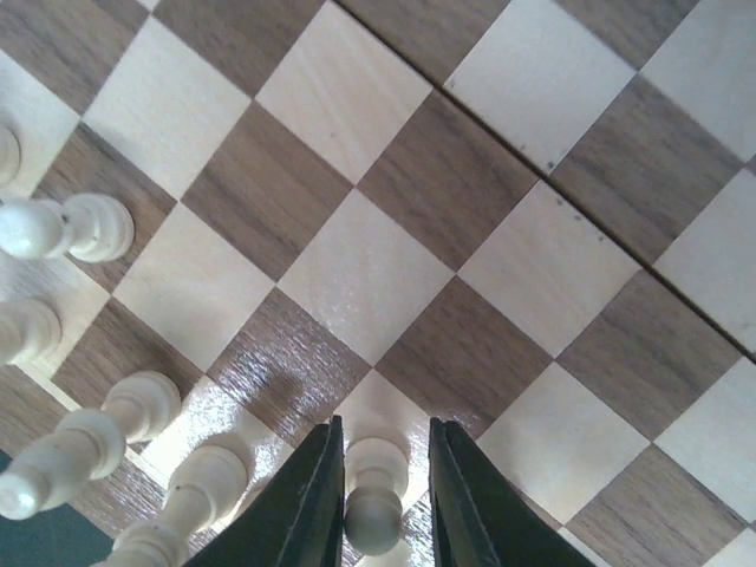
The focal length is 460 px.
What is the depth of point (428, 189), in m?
0.104
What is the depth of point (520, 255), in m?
0.104
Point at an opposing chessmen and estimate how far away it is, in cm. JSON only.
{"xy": [85, 448], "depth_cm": 8.7}
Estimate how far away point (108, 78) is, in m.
0.107
